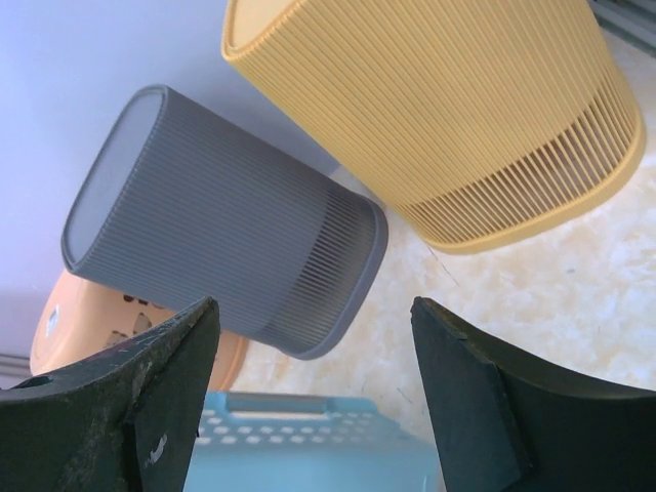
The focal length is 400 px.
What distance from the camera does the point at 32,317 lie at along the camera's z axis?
744 mm

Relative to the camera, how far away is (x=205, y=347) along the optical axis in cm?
12.8

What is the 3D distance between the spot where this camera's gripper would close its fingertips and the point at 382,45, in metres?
0.174

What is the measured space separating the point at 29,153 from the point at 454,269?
55.7 cm

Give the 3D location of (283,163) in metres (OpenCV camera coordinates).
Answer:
(-0.048, -0.092, 0.430)

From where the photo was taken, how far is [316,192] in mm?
453

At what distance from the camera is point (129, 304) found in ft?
1.738

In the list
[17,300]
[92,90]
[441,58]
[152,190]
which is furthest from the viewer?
[17,300]

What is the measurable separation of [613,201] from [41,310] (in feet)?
2.905

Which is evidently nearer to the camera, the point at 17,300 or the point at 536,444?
the point at 536,444

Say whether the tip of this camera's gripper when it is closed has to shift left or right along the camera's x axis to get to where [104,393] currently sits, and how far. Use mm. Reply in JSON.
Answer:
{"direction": "left", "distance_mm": 35}

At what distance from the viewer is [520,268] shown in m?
0.387

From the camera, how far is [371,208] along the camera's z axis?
524 mm

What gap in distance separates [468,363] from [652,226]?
0.333m

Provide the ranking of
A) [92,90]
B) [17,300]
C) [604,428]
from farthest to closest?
[17,300]
[92,90]
[604,428]

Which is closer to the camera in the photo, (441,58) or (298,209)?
(441,58)

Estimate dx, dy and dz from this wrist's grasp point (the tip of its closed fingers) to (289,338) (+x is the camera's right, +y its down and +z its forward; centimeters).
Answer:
(-4.3, 8.8, 34.0)

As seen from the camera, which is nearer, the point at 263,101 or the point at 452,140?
the point at 452,140

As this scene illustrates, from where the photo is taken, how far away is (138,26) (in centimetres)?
44.8

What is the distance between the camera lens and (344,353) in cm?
49.8

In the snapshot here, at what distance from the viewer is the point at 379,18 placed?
0.229m

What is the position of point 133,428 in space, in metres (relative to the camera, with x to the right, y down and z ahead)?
(-0.038, 0.035, 0.079)

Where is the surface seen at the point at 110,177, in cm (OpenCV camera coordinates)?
(-21.7, -7.2, 39.8)

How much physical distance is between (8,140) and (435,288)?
55.9 centimetres

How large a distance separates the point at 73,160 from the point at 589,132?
59.9 centimetres

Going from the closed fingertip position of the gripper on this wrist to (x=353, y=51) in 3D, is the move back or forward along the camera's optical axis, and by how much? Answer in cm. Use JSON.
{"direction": "forward", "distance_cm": 9.6}

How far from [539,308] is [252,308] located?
11.18 inches
